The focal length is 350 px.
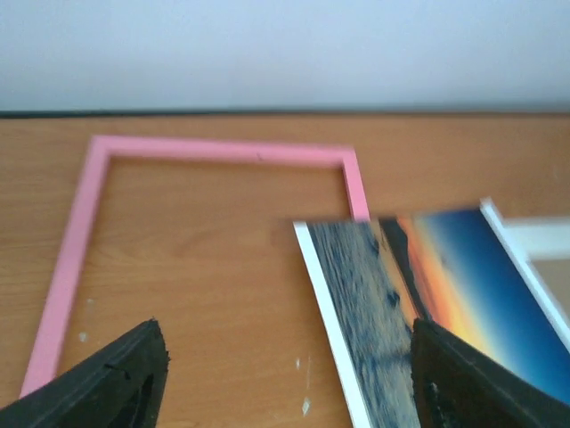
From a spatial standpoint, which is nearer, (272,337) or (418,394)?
(418,394)

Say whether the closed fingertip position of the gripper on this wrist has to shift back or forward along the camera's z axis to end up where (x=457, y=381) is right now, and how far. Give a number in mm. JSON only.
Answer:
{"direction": "back", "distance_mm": 29}

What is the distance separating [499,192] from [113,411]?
0.56m

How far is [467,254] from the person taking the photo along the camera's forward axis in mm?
430

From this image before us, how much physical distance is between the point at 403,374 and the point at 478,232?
22.5 cm

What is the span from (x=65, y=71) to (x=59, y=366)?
34.0cm

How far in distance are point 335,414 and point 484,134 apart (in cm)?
48.5

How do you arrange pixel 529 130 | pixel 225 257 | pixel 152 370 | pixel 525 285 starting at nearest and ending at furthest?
pixel 152 370 → pixel 225 257 → pixel 525 285 → pixel 529 130

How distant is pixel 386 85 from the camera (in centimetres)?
54.0

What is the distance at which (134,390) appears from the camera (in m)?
0.08

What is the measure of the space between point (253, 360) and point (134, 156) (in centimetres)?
28.3

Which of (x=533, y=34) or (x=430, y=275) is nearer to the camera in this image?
(x=430, y=275)

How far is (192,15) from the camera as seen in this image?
0.39 meters

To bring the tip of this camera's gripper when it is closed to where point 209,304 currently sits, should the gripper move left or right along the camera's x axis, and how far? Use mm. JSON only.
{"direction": "left", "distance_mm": 76}

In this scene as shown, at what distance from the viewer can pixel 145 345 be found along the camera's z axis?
0.08 metres

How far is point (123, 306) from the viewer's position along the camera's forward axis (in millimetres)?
344

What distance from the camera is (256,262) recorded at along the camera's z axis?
0.39 m

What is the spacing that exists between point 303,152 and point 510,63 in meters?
0.38

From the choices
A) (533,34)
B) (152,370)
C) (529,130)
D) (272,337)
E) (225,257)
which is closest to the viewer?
(152,370)

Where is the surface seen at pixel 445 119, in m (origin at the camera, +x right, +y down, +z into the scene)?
(0.267, -0.155, 0.565)

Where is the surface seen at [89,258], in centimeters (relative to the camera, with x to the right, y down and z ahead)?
(-20.2, 4.5, 36.3)

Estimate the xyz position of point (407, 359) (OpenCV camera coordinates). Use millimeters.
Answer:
(124, 143, 342)

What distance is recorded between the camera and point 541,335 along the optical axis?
38.9 centimetres

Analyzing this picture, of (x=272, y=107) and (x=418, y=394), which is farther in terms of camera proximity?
(x=272, y=107)

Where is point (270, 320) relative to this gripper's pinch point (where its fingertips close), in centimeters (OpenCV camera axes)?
(-1.3, 7.3, 26.3)

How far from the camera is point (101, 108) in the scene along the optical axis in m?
0.48

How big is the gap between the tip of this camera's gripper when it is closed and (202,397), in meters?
0.27
